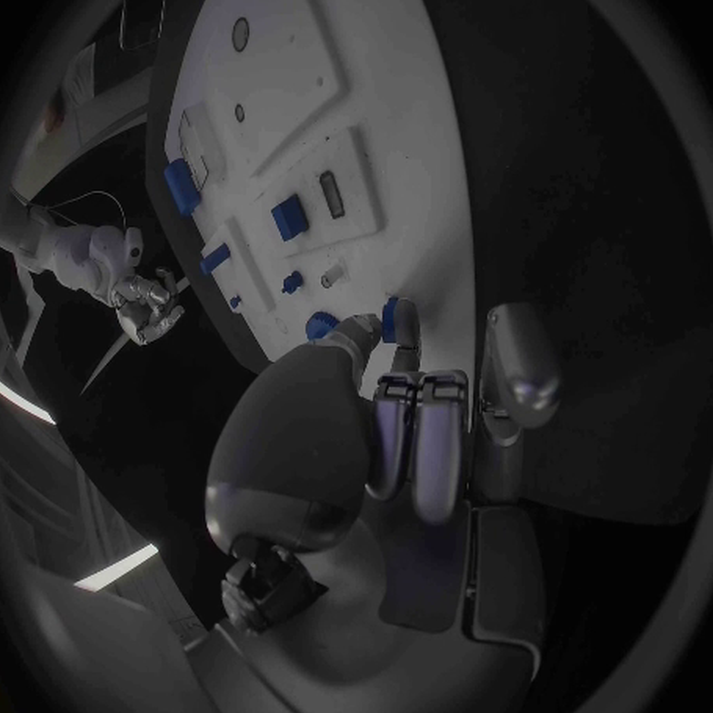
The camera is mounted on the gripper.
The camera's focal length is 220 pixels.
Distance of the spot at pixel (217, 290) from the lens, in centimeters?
41 centimeters.

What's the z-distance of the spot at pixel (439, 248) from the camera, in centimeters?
11 centimeters.

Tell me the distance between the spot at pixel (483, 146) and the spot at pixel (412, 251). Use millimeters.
64 millimeters.

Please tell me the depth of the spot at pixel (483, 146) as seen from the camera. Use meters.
0.07 meters.

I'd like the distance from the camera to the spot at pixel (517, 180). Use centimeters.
7 centimeters.

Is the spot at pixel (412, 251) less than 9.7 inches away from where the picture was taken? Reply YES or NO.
YES.

